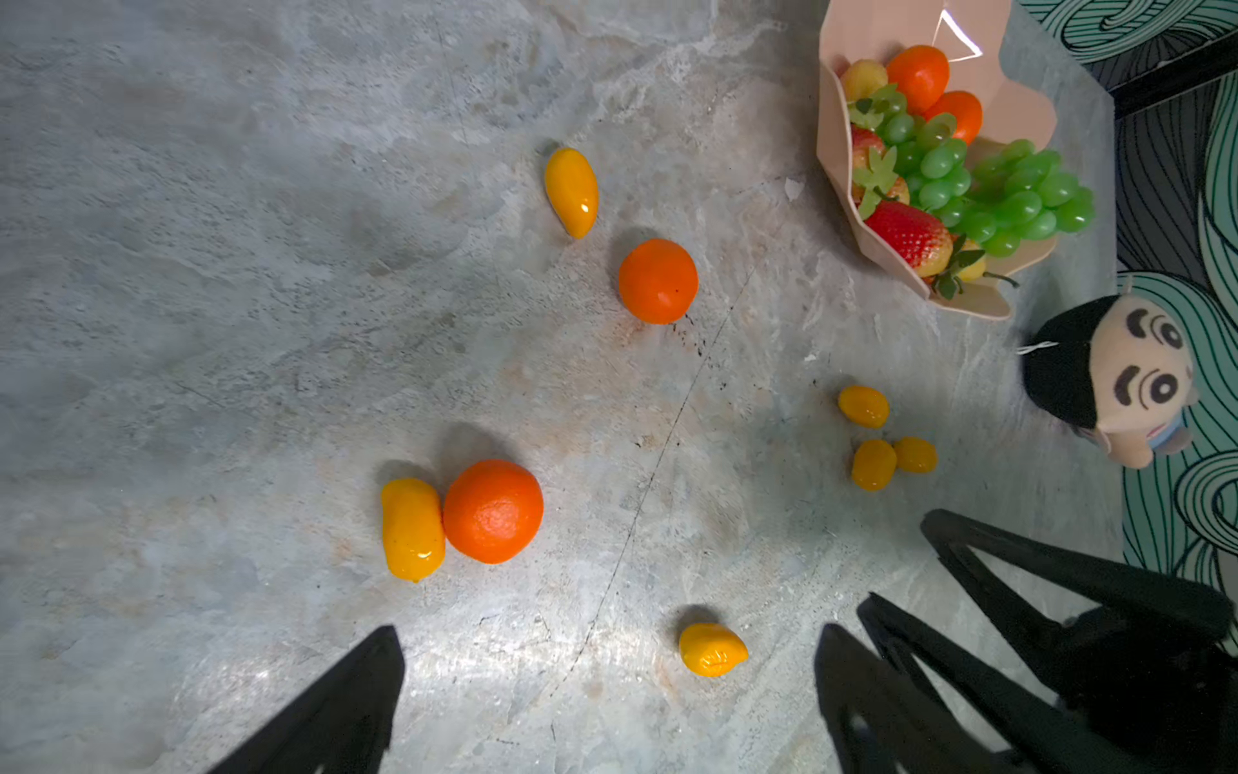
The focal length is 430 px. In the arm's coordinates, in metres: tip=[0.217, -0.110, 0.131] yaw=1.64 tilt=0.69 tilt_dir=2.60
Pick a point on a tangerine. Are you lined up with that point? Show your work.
Tangerine: at (492, 506)
Going straight down, the gripper lands at: (511, 542)
Error right in the picture ≈ -0.008 m
Error up in the picture ≈ 0.015 m
Picture right, in the arm's axes = (cos(yaw), sin(yaw)) = (cos(1.64), sin(1.64)) = (-0.069, 0.998)
Picture up, in the arm's axes = (-sin(yaw), cos(yaw)) = (-0.998, -0.069)
Move = error right × picture right + error up × picture up = -0.008 × (-0.069, 0.998) + 0.015 × (-0.998, -0.069) = (-0.014, -0.009) m
Goal = tip + move = (0.217, -0.110) + (-0.014, -0.009) = (0.203, -0.119) m
Length of the move = √((-0.014)² + (-0.009)²) = 0.017 m
Lined up (within 0.02 m)? 0.017 < 0.02, so yes
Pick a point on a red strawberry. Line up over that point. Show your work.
Red strawberry: at (913, 232)
Going straight down, the gripper lands at: (511, 542)
Error right in the picture ≈ 0.236 m
Error up in the picture ≈ 0.157 m
Picture right, in the arm's axes = (cos(yaw), sin(yaw)) = (cos(1.64), sin(1.64)) = (-0.069, 0.998)
Picture up, in the arm's axes = (-sin(yaw), cos(yaw)) = (-0.998, -0.069)
Move = error right × picture right + error up × picture up = 0.236 × (-0.069, 0.998) + 0.157 × (-0.998, -0.069) = (-0.173, 0.225) m
Goal = tip + move = (0.217, -0.110) + (-0.173, 0.225) = (0.044, 0.115) m
Length of the move = √((-0.173)² + 0.225²) = 0.284 m
Lined up before the move (within 0.02 m)? 0.284 ≥ 0.02, so no
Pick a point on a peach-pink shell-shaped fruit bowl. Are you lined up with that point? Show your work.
Peach-pink shell-shaped fruit bowl: at (866, 28)
Going straight down, the gripper lands at: (511, 542)
Error right in the picture ≈ 0.248 m
Error up in the picture ≈ 0.314 m
Picture right, in the arm's axes = (cos(yaw), sin(yaw)) = (cos(1.64), sin(1.64)) = (-0.069, 0.998)
Picture up, in the arm's axes = (-sin(yaw), cos(yaw)) = (-0.998, -0.069)
Move = error right × picture right + error up × picture up = 0.248 × (-0.069, 0.998) + 0.314 × (-0.998, -0.069) = (-0.330, 0.226) m
Goal = tip + move = (0.217, -0.110) + (-0.330, 0.226) = (-0.113, 0.116) m
Length of the move = √((-0.330)² + 0.226²) = 0.400 m
Lined up (within 0.02 m)? 0.400 ≥ 0.02, so no
